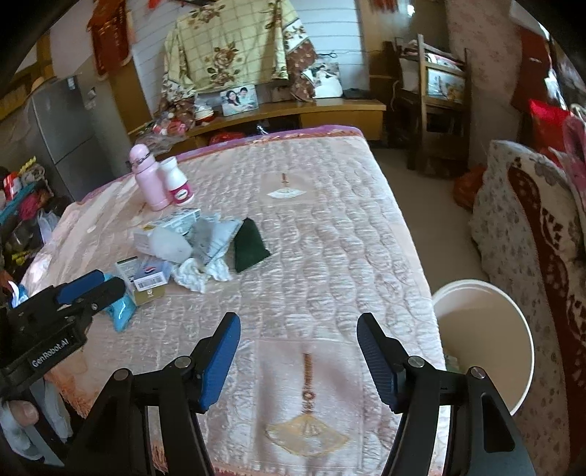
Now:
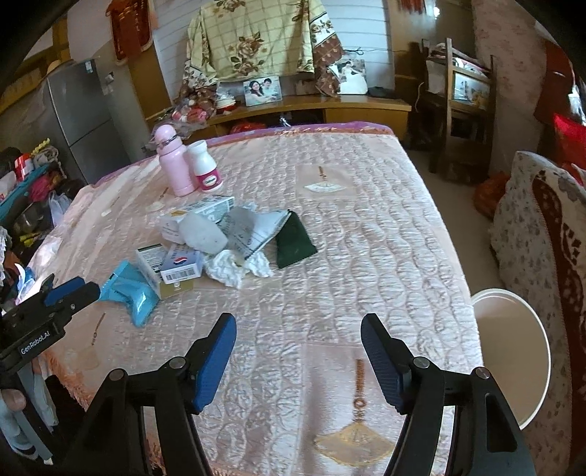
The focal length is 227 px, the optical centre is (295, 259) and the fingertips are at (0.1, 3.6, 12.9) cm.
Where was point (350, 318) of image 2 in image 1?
[299, 315]
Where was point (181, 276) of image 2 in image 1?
[151, 283]
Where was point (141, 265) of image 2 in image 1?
[120, 276]
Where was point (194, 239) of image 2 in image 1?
[161, 250]
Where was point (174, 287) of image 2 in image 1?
[148, 294]
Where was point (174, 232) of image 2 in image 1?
[146, 245]
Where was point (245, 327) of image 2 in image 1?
[207, 327]
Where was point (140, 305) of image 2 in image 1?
[120, 312]
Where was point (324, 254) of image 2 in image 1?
[279, 257]
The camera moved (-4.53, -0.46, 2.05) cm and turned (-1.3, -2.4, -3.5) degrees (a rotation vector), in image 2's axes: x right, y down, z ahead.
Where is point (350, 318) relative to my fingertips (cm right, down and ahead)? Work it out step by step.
In image 1: (299, 315)
Lens distortion: small
Corrected for the turn = (299, 315) rotated by (1.3, 2.4, 3.5) degrees = (305, 310)
Parallax in x = 305 − 350 = -45 px
Pixels from centre = 305 − 295 = 10 px
Depth = (focal length × move right − pixels from centre × move ahead) / parallax = (227 × (-4.53) − 10 × 2.05) / (-45) = (-1028.31 − 20.5) / (-45) = -1048.81 / (-45) = 23.3 cm
Right of the camera ≈ 5.9 cm
Down from the camera ≈ 6.3 cm
From the fingertips = (right, down, depth) − fingertips = (5.9, 6.3, 23.3) − (0.1, 3.6, 12.9) = (5.8, 2.7, 10.4) cm
Between the fingers? no
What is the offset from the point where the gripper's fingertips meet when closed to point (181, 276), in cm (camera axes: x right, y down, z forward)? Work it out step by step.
In image 1: (151, 283)
Lens distortion: too large to triangulate
Depth by eye ≈ 22.9 cm
Right of the camera ≈ -12.6 cm
Down from the camera ≈ 1.8 cm
From the fingertips = (right, down, depth) − fingertips = (-12.6, 1.8, 22.9) − (0.1, 3.6, 12.9) = (-12.7, -1.8, 10.0) cm
Between the fingers? no
